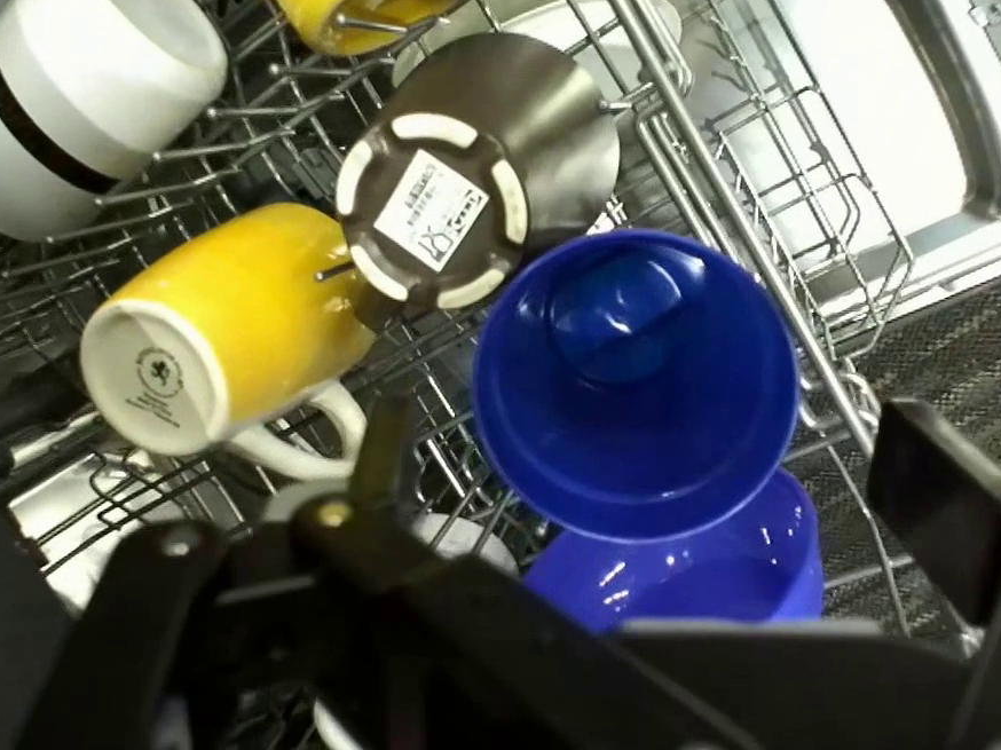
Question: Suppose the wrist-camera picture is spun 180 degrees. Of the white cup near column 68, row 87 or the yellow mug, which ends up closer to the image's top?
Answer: The yellow mug

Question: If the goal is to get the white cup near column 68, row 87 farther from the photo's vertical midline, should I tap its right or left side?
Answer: Right

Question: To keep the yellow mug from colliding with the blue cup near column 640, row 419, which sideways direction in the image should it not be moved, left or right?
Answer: Right

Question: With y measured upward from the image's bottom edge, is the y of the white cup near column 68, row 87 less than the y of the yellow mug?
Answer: No

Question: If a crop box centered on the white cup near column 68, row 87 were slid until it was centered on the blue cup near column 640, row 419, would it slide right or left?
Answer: Right

